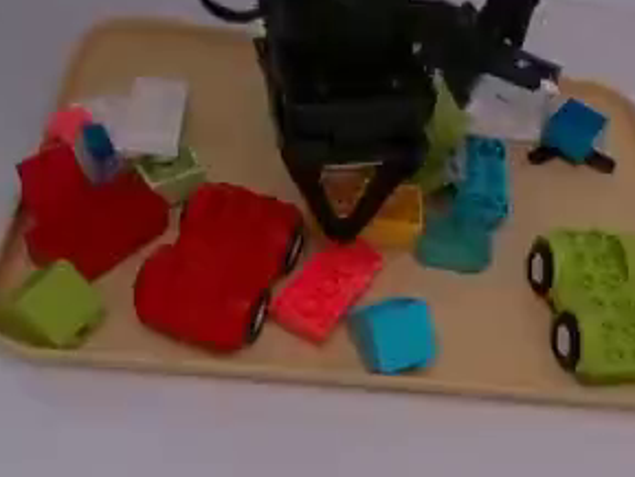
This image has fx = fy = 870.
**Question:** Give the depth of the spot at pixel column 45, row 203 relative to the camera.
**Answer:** 440mm.

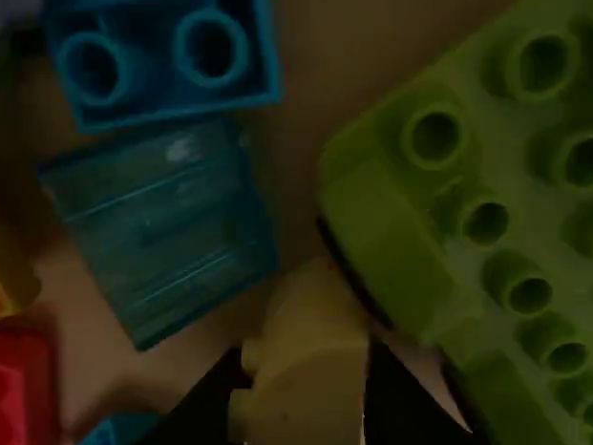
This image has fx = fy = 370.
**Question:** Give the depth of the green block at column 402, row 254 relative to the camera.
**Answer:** 55mm.

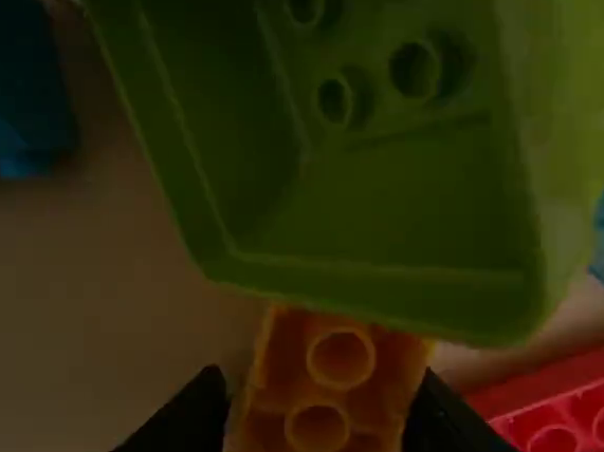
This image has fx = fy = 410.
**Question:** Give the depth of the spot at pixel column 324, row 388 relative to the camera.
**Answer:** 75mm.

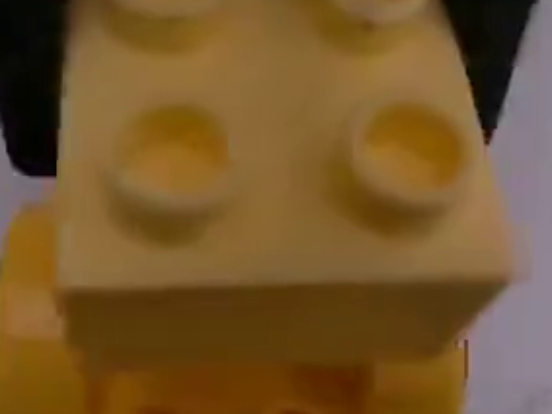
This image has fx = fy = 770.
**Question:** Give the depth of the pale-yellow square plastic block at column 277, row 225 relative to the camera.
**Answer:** 53mm.

